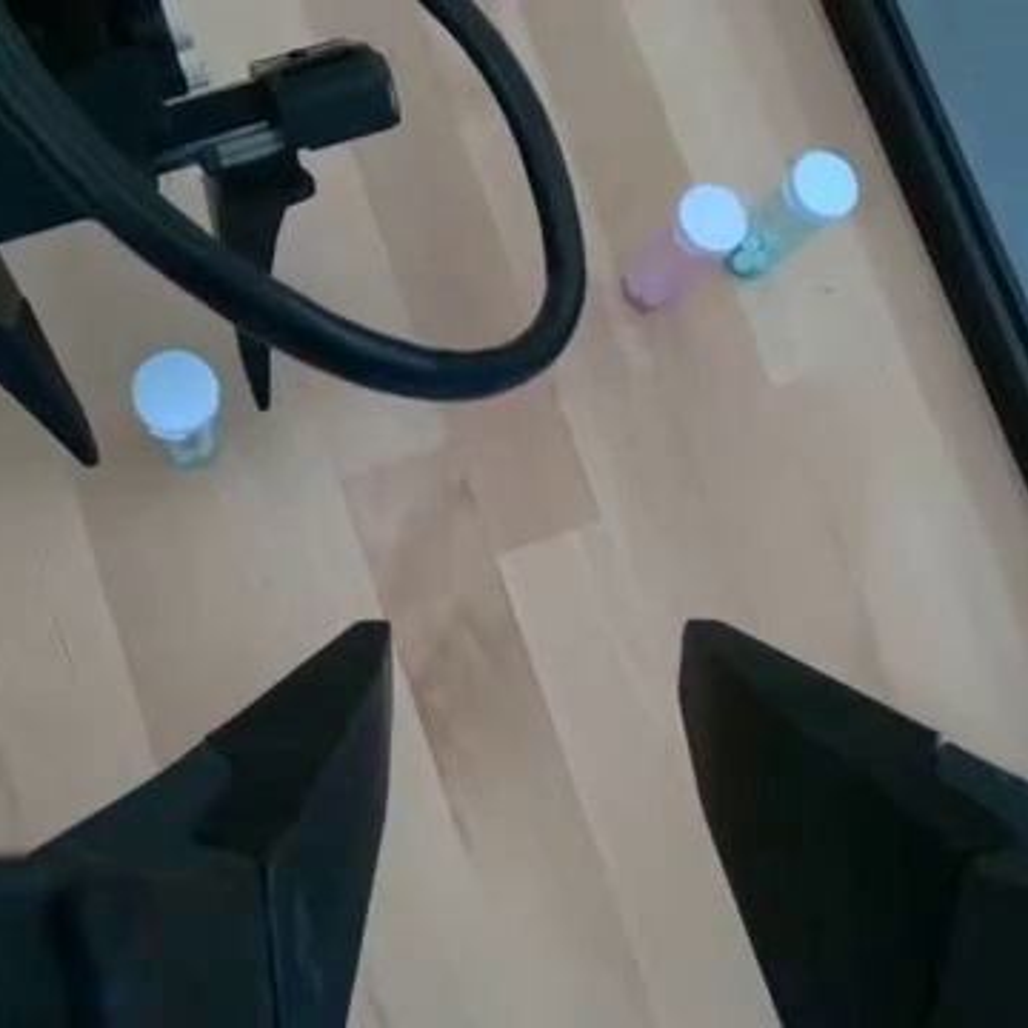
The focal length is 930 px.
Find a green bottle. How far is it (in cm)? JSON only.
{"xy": [806, 195], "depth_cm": 34.2}
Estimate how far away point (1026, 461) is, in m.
0.409
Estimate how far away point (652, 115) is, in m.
0.409
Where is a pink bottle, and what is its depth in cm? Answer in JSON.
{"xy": [695, 235], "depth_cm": 32.9}
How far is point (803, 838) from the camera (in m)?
0.077
